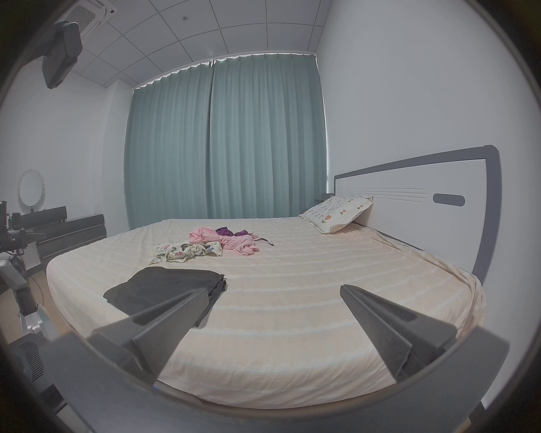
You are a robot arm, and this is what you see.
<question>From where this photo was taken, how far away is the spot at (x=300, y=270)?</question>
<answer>0.51 m</answer>
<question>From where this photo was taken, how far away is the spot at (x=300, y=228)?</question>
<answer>1.08 m</answer>
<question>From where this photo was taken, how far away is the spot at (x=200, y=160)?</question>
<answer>1.81 m</answer>
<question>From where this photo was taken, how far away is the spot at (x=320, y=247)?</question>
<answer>0.71 m</answer>
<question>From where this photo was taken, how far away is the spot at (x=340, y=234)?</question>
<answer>0.89 m</answer>
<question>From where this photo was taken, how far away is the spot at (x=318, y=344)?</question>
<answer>0.22 m</answer>
